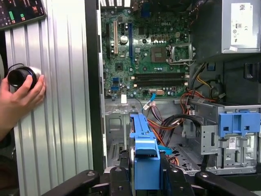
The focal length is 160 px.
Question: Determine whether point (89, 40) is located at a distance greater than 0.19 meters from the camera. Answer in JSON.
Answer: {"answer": true}

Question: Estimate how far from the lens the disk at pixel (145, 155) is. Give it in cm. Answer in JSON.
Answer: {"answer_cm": 13.2}

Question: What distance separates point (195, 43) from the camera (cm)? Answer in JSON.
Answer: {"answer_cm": 42.3}

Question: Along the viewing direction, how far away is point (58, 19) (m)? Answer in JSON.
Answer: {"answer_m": 0.444}

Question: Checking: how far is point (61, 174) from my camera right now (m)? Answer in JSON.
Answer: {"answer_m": 0.480}

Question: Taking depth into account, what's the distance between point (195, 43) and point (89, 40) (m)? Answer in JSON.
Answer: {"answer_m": 0.283}

